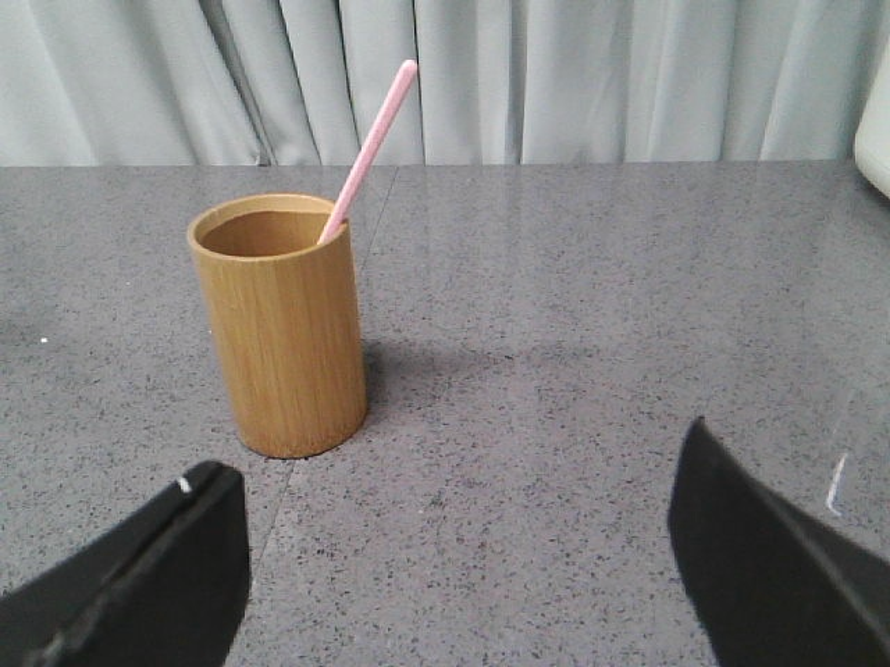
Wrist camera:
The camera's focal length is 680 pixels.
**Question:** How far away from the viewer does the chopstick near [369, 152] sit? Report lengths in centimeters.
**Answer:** About 33.5 cm.

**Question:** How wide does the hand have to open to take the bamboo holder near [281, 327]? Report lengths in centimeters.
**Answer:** About 7.6 cm.

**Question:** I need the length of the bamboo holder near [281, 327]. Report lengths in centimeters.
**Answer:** About 15.1 cm.

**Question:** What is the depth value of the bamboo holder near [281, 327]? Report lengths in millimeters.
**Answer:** About 346 mm.

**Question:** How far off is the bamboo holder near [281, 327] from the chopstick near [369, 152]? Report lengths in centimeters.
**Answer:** About 9.8 cm.

